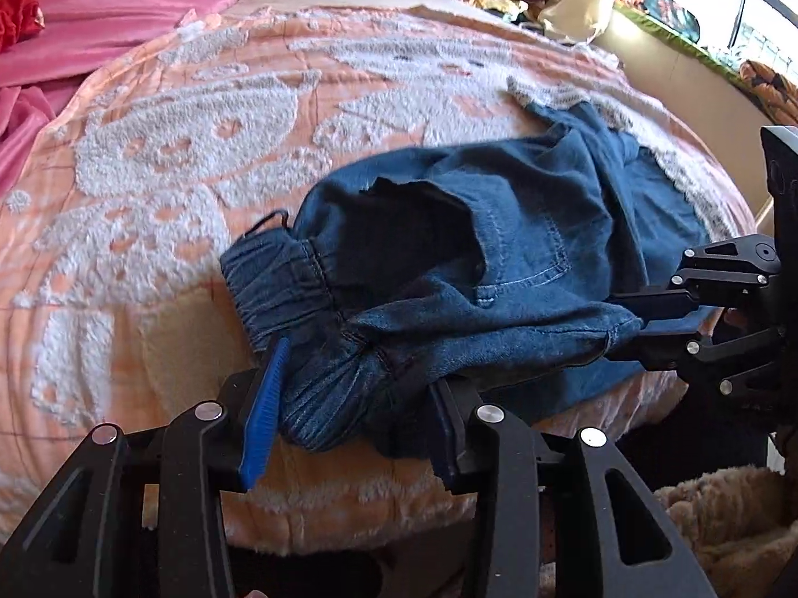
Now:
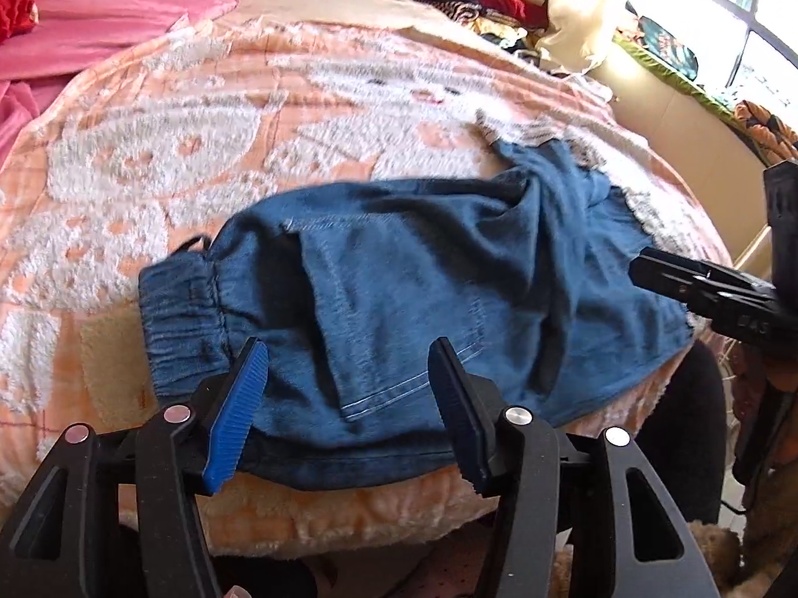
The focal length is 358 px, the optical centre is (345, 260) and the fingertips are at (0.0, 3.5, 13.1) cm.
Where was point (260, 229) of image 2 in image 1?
[343, 200]
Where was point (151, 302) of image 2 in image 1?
[250, 295]
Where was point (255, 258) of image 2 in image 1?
[346, 230]
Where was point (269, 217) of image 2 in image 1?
[348, 188]
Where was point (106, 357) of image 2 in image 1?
[173, 350]
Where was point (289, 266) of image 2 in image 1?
[382, 233]
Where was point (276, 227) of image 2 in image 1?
[359, 197]
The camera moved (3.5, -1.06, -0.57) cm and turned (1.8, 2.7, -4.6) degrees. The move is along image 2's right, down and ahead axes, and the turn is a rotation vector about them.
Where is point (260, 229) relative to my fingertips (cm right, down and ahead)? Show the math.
Same point in image 1: (343, 200)
Lens distortion: small
With the camera's turn undone = (343, 200) rotated by (-1.8, -2.7, 4.6) degrees = (331, 211)
Shift in x = 331 - 260 = 71 px
Pixels from centre = 331 - 345 = -14 px
Depth = (focal length × move right - pixels from centre × move ahead) / shift = (358 × 3.5 - (-14) × (-0.57)) / 71 = (1253 - 7.98) / 71 = 1245.02 / 71 = 17.5 cm
Right of the camera = (x - centre x) × depth / focal length = (260 - 345) × 17.5 / 358 = -4.2 cm
Down from the camera = (y - centre y) × depth / focal length = (229 - 260) × 17.5 / 358 = -1.5 cm
From the fingertips = (right, down, depth) - fingertips = (-4.2, -1.5, 17.5) - (0.0, 3.5, 13.1) = (-4.2, -5.0, 4.4) cm
Between the fingers? no
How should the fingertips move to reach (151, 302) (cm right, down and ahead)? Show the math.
Same point in image 1: (250, 295)
Lens distortion: too large to triangulate
Estimated depth ≈ 13.6 cm
Right of the camera ≈ -8.3 cm
Down from the camera ≈ 1.8 cm
From the fingertips = (right, down, depth) - fingertips = (-8.3, 1.8, 13.6) - (0.0, 3.5, 13.1) = (-8.3, -1.7, 0.5) cm
Between the fingers? no
